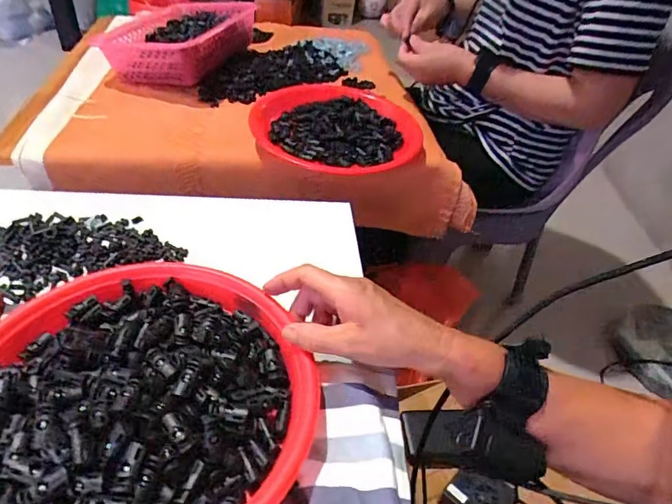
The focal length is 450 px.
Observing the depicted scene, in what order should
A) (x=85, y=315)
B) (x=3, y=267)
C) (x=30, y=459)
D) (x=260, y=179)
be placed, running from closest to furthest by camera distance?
1. (x=30, y=459)
2. (x=85, y=315)
3. (x=3, y=267)
4. (x=260, y=179)

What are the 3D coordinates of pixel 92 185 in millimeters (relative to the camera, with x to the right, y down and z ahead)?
(-377, -102, 675)

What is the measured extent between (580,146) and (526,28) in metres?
0.237

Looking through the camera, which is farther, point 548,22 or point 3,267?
point 548,22

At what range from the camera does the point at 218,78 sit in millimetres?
830

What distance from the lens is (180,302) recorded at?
0.383 meters

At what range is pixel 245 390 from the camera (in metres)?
0.323

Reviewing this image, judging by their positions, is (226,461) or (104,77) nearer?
(226,461)

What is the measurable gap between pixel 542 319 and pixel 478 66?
99.1 centimetres

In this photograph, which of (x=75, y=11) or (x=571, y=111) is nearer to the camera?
(x=571, y=111)

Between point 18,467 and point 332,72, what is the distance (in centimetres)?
90.8

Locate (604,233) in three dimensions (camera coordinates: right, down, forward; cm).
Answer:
(88.2, -5.9, 153.2)

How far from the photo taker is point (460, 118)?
2.990 feet

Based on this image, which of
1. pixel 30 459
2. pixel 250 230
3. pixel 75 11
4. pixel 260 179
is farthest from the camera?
pixel 75 11

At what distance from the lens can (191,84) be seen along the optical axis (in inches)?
32.12

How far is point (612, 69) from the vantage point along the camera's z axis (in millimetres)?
763

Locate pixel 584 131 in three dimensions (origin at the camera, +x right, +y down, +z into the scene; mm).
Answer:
(453, -220, 854)

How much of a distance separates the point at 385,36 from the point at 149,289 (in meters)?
0.871

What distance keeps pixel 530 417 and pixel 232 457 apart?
0.224 meters

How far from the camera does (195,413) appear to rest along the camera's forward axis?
1.001 feet

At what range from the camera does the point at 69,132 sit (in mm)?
660

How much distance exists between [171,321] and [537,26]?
782 mm

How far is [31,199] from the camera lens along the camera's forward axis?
1.639 ft
